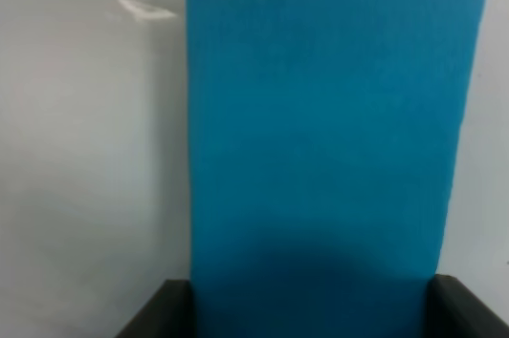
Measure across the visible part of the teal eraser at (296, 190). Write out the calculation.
Physical size ≈ 4.7 cm
Opposite edges: (191, 190), (450, 190)
Size in pixels = 450 - 191 = 259 px
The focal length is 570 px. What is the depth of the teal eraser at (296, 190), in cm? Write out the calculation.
Depth = focal length × physical size / size in pixels = 570 × 4.7 / 259 = 10.3 cm
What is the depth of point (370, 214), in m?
0.106
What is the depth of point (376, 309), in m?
0.110
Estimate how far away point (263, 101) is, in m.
0.101
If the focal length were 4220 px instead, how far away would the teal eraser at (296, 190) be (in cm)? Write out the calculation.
Depth = focal length × physical size / size in pixels = 4220 × 4.7 / 259 = 76.6 cm
